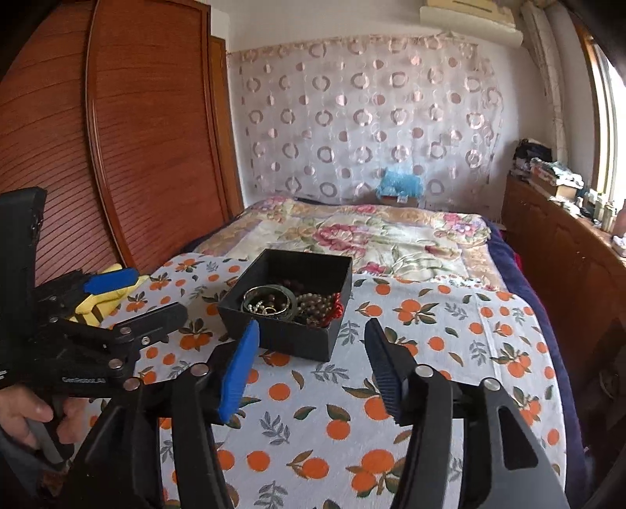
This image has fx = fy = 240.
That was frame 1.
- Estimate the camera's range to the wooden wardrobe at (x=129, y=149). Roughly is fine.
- The z-distance from the camera to the wooden wardrobe at (x=129, y=149) is 67 cm.
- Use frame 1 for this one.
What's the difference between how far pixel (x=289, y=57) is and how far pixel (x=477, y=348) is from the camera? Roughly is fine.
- The depth of pixel (x=289, y=57) exceeds that of pixel (x=477, y=348) by 127 cm.
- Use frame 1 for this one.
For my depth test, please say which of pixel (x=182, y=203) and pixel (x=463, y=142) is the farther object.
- Looking at pixel (x=182, y=203) and pixel (x=463, y=142), the one further back is pixel (x=463, y=142).
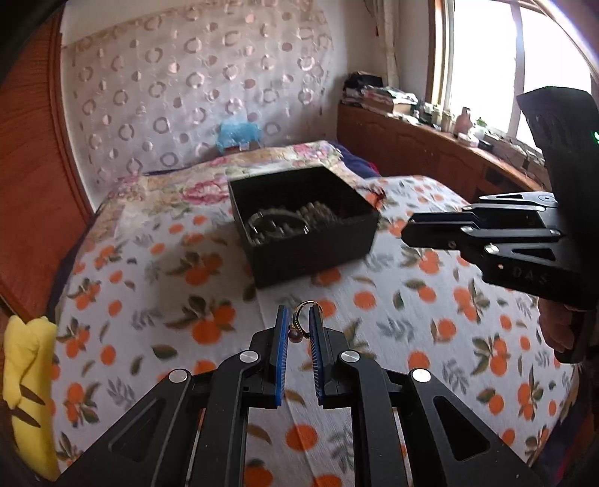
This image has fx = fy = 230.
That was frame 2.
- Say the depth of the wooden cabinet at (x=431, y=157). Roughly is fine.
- The camera is separated from the wooden cabinet at (x=431, y=157) by 122 cm.
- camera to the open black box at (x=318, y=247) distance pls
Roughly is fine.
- In this image, the depth of the open black box at (x=318, y=247) is roughly 21 cm.
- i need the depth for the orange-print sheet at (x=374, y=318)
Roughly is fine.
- In camera coordinates, the orange-print sheet at (x=374, y=318) has a depth of 19 cm.
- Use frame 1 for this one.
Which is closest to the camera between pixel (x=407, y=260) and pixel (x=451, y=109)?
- From the camera's viewpoint, the closer of pixel (x=407, y=260) and pixel (x=451, y=109) is pixel (x=407, y=260).
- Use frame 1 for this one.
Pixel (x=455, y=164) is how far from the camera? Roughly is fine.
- The distance between the lens and pixel (x=455, y=164) is 159 cm.
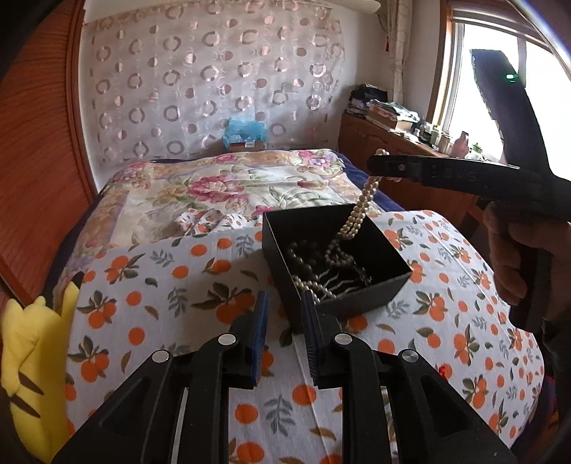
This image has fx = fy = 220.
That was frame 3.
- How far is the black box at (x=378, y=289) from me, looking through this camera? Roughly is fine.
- Relative to the camera, the black box at (x=378, y=289) sits at a depth of 19 cm.
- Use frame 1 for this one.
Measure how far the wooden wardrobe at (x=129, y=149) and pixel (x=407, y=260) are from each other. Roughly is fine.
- The estimated distance from pixel (x=407, y=260) to the wooden wardrobe at (x=129, y=149) is 121 cm.
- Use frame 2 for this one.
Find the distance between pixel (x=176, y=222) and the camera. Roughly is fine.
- Judging by eye, pixel (x=176, y=222) is 29 cm from the camera.
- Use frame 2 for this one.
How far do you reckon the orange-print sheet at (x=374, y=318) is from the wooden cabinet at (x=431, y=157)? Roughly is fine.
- The Euclidean distance from the orange-print sheet at (x=374, y=318) to the wooden cabinet at (x=431, y=157) measures 147 cm.
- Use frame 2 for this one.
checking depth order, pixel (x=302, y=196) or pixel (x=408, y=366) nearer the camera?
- Comparing pixel (x=302, y=196) and pixel (x=408, y=366), the smaller distance from the camera belongs to pixel (x=408, y=366).
